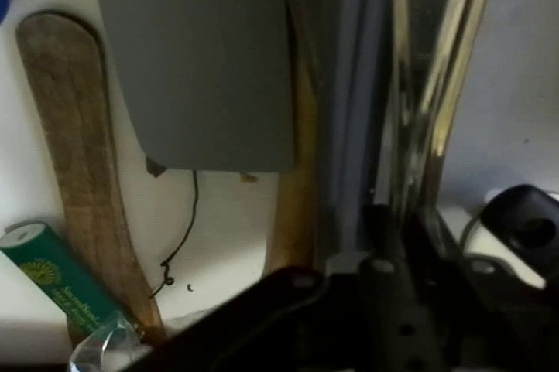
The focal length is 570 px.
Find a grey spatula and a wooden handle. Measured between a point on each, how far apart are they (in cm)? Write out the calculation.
Grey spatula: pixel (197, 42), depth ≈ 17.1 cm
Wooden handle: pixel (73, 112), depth ≈ 20.4 cm
Offset in the image plane ≈ 5.3 cm
Depth offset = 20.4 − 17.1 = 3.3 cm
Straight-line distance = √(offset in the image plane² + depth offset²) = √(5.3² + 3.3²) = 6.2 cm
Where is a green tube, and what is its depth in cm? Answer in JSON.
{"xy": [61, 282], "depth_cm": 24.7}
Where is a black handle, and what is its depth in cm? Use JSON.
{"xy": [557, 244], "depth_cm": 19.2}
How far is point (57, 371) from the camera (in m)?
0.32
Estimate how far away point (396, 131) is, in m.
0.15
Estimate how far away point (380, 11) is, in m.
0.12
